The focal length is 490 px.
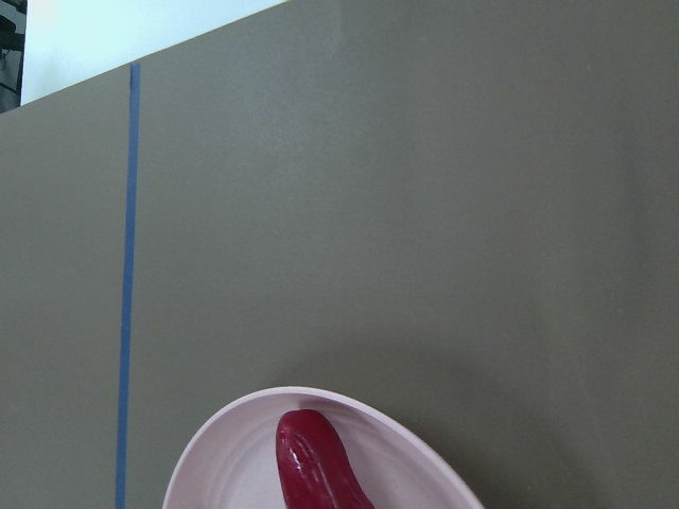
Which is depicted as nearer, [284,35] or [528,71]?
[528,71]

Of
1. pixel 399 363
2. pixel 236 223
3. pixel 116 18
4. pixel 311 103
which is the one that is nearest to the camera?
pixel 399 363

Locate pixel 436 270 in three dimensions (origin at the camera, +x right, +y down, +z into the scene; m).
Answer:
(0.045, 0.007, 0.226)

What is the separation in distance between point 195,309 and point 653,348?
0.790 ft

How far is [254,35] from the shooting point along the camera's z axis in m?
0.297

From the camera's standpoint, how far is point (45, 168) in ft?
1.355

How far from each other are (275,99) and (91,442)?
0.901 ft

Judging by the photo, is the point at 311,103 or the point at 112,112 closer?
the point at 311,103

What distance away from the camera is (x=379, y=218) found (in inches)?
9.60

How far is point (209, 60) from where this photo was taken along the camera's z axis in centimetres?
31.5

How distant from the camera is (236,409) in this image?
0.823 feet

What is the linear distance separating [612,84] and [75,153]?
37.3cm

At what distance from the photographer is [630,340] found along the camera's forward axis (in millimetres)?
184

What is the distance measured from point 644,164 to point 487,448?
129 mm

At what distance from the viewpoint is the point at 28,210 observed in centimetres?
42.3

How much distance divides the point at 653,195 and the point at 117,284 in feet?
1.064

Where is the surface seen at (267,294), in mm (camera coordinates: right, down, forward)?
(-40, 21, 277)

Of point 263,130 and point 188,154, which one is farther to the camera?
point 188,154

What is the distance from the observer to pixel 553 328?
0.199 metres

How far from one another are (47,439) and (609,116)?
1.422 ft

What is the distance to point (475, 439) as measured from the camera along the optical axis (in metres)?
0.210

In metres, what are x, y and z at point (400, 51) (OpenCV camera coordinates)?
(0.030, -0.102, 0.244)

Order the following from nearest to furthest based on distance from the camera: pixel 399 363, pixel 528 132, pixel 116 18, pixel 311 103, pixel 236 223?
pixel 528 132 < pixel 399 363 < pixel 311 103 < pixel 236 223 < pixel 116 18
